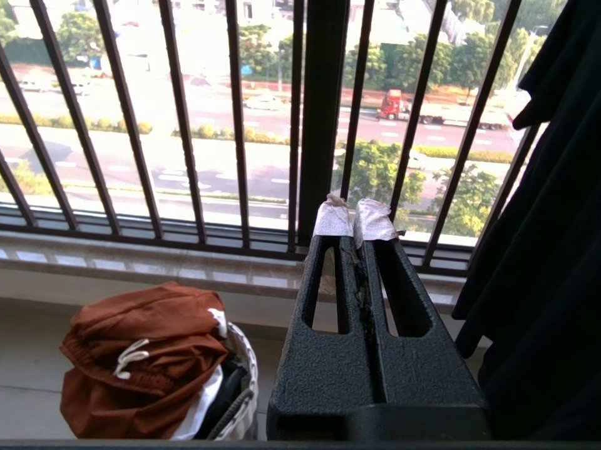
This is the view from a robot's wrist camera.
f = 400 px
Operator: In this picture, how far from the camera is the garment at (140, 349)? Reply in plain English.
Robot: I'd say 73.9 cm.
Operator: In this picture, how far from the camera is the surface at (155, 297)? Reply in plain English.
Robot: I'd say 80.7 cm.
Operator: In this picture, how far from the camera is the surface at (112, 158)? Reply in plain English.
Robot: I'd say 104.3 cm.
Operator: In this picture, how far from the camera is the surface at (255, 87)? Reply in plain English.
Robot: I'd say 86.8 cm.
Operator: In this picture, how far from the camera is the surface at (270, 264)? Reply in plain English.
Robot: I'd say 118.5 cm.
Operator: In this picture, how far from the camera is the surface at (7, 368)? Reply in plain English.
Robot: I'd say 121.5 cm.
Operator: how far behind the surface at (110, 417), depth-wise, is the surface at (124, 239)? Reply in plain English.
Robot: Something like 49.5 cm.
